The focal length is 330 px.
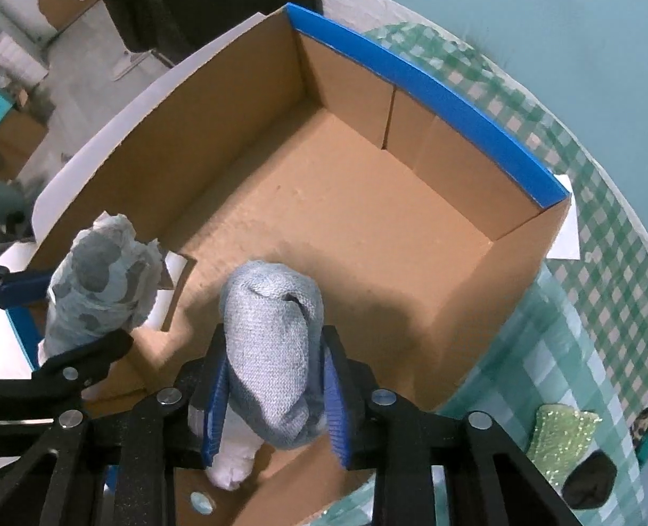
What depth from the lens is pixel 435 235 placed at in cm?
25.6

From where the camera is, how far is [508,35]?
0.502 m

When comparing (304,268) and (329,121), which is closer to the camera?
(304,268)

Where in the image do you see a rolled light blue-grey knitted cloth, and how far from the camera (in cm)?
[273, 334], 9.5 cm

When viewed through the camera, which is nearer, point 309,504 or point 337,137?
point 309,504

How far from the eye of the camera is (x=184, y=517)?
151 mm

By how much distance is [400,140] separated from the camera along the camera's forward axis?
0.241 m

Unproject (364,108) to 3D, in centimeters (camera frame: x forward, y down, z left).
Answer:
(23.7, -12.0, -3.5)

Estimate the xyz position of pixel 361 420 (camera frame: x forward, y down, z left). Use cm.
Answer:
(7.5, 3.9, -1.0)

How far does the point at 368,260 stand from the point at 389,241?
0.023 meters

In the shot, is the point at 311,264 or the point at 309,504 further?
the point at 311,264

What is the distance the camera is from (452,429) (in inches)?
2.97

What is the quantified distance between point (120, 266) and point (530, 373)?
306 millimetres

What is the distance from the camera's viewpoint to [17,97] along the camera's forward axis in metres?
0.964

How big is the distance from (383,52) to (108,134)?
305 millimetres

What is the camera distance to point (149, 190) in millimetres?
215

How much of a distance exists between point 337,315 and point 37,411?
0.207 meters

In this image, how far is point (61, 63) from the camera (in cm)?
127.7
